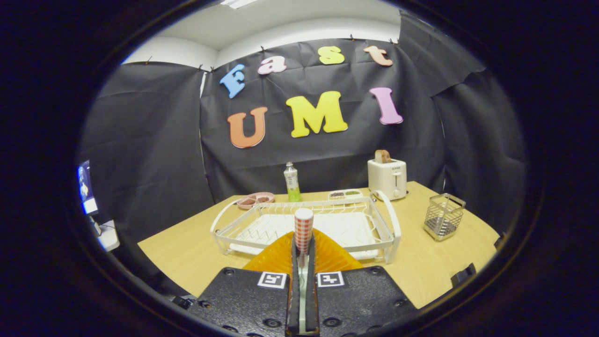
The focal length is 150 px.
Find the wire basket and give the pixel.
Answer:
[443,216]

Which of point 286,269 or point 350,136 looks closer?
point 286,269

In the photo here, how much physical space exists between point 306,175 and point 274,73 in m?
0.869

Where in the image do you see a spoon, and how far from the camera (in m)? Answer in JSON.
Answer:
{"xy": [303, 229], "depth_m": 0.102}

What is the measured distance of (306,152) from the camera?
0.858 m

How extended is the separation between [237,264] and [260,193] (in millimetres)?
554

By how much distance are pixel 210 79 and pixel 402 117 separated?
1.595 m

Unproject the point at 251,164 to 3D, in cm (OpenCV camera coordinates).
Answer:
(-33.4, -4.9, 91.4)

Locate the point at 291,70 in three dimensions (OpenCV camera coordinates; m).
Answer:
(-0.089, -0.825, 0.831)

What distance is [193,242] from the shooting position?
0.306 metres

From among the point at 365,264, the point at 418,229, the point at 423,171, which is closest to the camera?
the point at 365,264

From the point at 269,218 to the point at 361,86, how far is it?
39.14 inches

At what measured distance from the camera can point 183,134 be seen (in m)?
0.773

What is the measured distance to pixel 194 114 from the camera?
883mm

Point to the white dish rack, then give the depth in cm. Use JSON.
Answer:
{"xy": [396, 223], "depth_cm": 20.9}

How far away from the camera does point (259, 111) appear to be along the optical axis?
882 millimetres

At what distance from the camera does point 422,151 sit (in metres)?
0.735

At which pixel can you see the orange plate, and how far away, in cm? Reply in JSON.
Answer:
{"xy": [327, 257], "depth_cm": 9.1}

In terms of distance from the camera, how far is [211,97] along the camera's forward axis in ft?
3.036

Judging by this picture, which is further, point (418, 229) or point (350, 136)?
point (350, 136)

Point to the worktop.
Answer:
(187, 248)

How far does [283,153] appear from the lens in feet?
2.880
